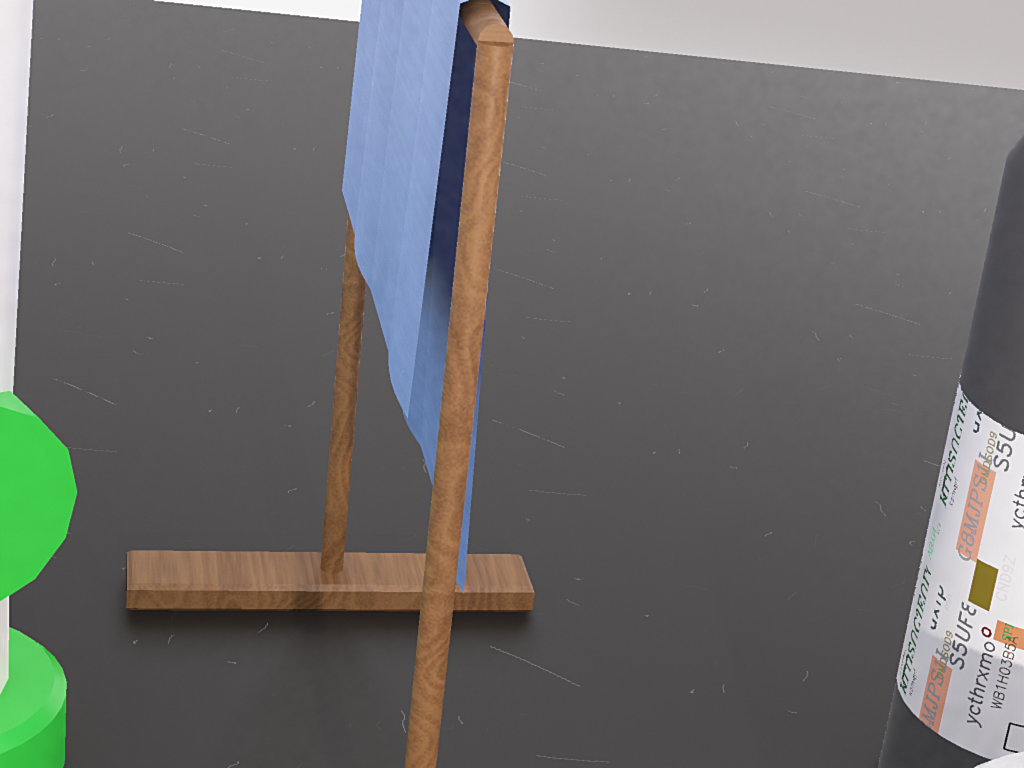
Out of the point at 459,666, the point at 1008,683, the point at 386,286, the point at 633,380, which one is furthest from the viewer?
the point at 633,380

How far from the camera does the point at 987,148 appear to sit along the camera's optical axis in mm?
1527

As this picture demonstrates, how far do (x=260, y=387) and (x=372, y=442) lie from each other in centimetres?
7.7

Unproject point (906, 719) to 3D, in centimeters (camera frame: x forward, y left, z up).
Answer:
(70.3, -13.7, -11.6)

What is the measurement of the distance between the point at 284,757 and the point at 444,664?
166mm

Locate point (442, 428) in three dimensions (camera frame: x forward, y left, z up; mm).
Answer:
(530, 18, -12)

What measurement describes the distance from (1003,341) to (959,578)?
0.274 ft

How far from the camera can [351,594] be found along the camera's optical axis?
2.607ft

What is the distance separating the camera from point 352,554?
2.682 ft

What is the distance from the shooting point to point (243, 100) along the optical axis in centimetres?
143.6

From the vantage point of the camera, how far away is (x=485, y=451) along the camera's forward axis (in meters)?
0.947

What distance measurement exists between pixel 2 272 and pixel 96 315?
457 millimetres

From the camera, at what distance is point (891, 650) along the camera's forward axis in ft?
2.679

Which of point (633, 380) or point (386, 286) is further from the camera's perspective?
point (633, 380)

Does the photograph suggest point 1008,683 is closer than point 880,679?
Yes

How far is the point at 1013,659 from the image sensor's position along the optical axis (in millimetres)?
661

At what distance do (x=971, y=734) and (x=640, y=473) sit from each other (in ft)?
0.958

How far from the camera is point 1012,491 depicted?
645 mm

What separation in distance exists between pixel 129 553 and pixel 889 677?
30.4 centimetres

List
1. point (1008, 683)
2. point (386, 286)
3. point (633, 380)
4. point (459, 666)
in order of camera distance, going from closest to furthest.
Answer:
1. point (386, 286)
2. point (1008, 683)
3. point (459, 666)
4. point (633, 380)

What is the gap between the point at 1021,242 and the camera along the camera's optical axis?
2.057 feet

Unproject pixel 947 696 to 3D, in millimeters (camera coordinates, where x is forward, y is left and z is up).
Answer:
(681, -146, -105)
